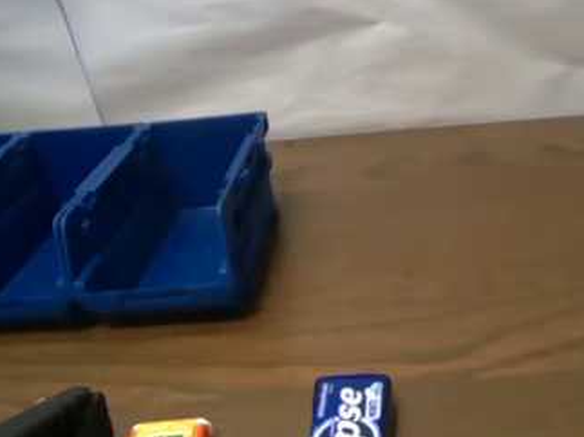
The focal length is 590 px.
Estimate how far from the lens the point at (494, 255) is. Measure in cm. 40.3
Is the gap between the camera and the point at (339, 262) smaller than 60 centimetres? Yes
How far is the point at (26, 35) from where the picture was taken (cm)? 59.9
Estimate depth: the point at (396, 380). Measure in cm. 32.3
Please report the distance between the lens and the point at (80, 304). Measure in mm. 384
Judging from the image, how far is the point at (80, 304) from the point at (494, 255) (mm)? 269
